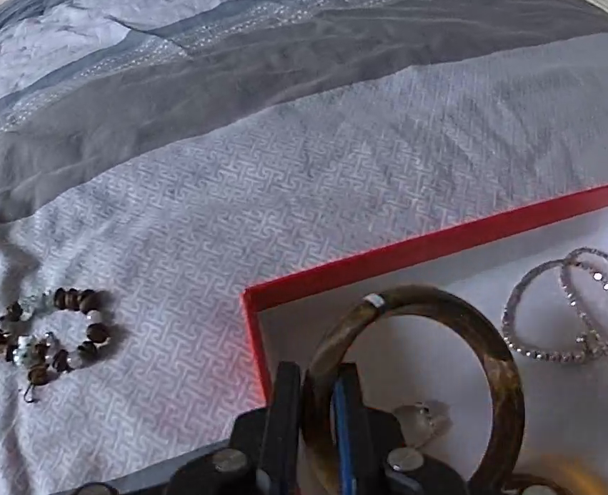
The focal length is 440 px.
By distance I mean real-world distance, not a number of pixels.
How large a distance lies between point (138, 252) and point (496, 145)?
0.21 m

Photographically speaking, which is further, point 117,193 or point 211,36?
point 211,36

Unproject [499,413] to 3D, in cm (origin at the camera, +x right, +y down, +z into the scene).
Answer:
(6.2, 5.3, 12.3)

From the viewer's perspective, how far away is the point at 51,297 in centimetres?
20.8

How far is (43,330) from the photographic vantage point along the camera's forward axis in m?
0.20

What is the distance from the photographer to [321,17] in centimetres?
37.8

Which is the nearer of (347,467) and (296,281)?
(347,467)

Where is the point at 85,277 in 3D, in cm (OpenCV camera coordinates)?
(-11.7, 1.6, 21.4)

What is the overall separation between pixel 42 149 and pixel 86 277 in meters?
0.16

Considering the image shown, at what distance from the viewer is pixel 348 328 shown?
0.12 meters

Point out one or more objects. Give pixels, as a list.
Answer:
- brown tortoiseshell bangle (496,373)
- bead bracelet (53,333)

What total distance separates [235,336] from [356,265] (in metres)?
0.06

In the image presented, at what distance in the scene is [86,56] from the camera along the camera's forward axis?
409 mm

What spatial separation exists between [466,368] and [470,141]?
0.455 ft

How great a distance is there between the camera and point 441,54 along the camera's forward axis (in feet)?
1.01

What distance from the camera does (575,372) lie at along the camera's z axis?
0.526 feet

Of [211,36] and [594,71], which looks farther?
[211,36]

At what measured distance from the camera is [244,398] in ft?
0.56
